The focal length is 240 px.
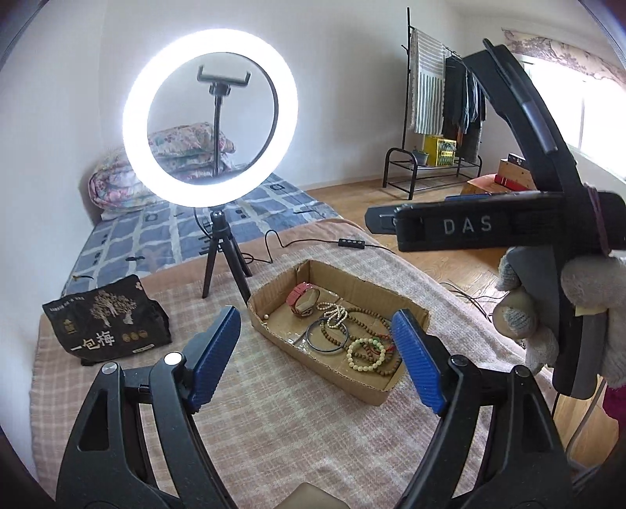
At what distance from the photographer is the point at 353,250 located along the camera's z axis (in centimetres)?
61.7

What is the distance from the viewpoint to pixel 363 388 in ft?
0.85

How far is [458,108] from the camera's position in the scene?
164.8 cm

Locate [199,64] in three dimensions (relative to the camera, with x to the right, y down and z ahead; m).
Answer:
(-0.145, -0.230, 0.214)

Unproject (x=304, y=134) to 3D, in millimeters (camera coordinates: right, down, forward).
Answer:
(-71, -866, 1714)

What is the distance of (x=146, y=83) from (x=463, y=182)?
10.197 ft

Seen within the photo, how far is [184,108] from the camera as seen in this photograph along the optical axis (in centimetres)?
115.3

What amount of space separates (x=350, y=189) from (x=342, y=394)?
1.87 m

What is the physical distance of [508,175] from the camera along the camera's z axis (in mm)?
1359

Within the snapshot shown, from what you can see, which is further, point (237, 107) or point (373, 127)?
point (373, 127)

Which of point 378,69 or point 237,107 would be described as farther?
point 378,69

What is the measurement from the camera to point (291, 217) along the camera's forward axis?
81.2 cm

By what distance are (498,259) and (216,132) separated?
1.53 m

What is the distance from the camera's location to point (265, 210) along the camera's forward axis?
2.855ft

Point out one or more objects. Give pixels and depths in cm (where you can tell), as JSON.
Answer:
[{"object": "pale bead bracelet", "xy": [366, 354]}, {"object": "small tripod", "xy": [227, 249], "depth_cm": 39.6}, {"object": "shallow cardboard tray", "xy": [378, 297], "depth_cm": 41.3}, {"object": "dark bangle", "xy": [327, 337]}, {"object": "pink watch", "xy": [303, 300], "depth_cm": 43.9}, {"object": "long brown bead necklace", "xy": [372, 317]}]

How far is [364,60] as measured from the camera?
1.57m

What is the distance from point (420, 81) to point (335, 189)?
1.21 m

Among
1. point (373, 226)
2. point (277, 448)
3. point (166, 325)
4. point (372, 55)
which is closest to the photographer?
point (373, 226)
